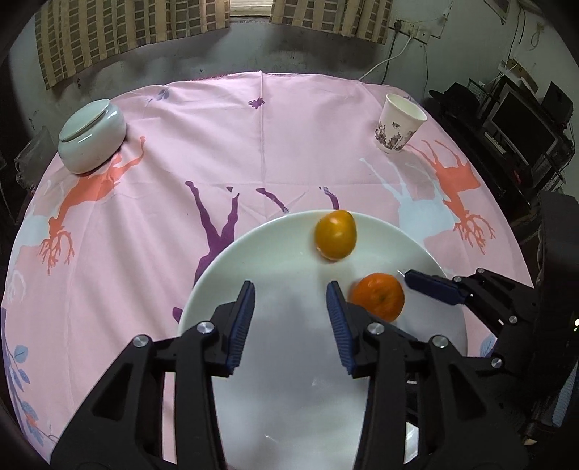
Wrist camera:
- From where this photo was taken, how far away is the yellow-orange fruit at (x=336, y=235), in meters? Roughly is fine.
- 0.18 meters
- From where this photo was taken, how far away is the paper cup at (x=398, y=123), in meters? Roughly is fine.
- 0.27 meters
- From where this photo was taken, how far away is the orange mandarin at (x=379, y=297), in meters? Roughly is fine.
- 0.16 meters
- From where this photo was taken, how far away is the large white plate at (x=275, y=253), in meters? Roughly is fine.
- 0.19 meters
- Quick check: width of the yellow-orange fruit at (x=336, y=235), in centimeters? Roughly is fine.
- 4 centimeters
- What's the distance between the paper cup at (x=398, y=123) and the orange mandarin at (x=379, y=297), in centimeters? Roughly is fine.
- 25 centimeters
